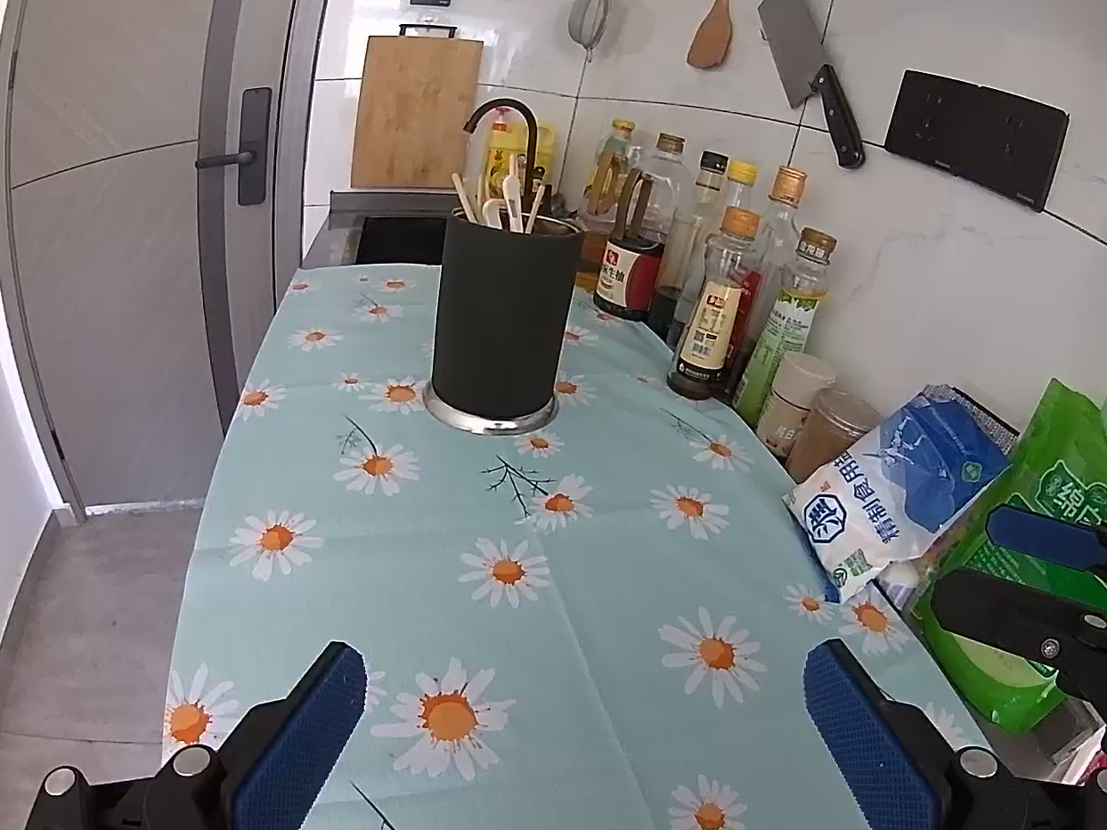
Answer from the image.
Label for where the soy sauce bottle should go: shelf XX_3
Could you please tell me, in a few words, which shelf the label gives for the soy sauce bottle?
Shelf XX_3
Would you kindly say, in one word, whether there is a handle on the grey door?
Yes
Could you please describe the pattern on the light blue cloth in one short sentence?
It has white daisies with orange centres.
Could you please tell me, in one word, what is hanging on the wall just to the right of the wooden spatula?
Cleaver
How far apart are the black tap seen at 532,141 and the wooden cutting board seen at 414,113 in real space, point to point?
about 27.8 centimetres
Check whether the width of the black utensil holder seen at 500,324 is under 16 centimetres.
yes
